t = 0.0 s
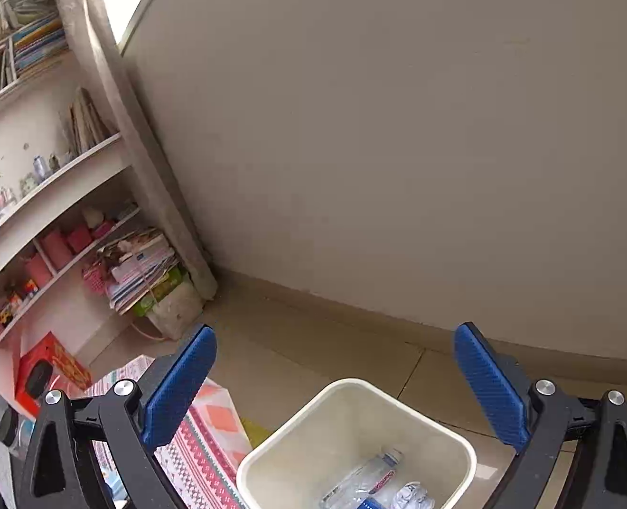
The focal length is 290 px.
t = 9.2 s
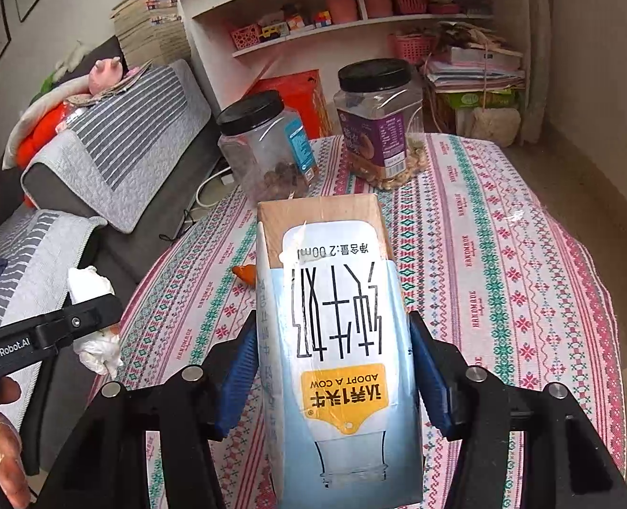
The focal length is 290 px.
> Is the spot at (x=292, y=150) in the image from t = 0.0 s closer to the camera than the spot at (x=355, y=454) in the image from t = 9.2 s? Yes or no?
No
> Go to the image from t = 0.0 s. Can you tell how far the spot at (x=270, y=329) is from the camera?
87.9 centimeters
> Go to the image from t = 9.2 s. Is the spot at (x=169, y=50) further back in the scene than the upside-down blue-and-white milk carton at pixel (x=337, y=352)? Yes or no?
Yes
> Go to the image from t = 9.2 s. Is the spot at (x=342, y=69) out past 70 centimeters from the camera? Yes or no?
No
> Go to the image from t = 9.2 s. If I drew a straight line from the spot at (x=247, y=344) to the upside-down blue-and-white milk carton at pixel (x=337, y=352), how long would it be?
3.1 centimeters
